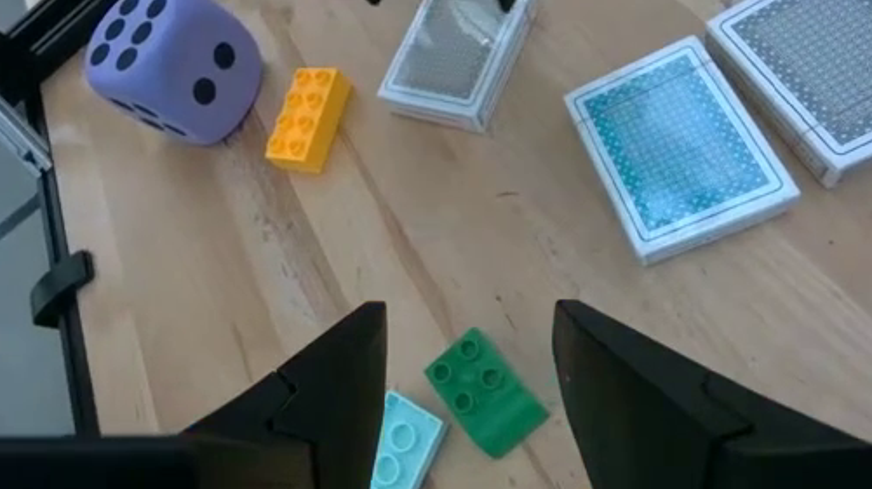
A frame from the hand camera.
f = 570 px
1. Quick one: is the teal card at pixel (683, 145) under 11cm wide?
Yes.
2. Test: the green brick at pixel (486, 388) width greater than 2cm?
Yes.
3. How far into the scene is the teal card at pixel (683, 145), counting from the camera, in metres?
Approx. 0.246m.
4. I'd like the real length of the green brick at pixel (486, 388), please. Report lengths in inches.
Approx. 2.0in.
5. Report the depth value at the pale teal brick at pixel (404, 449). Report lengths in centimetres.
Approx. 25.3cm.
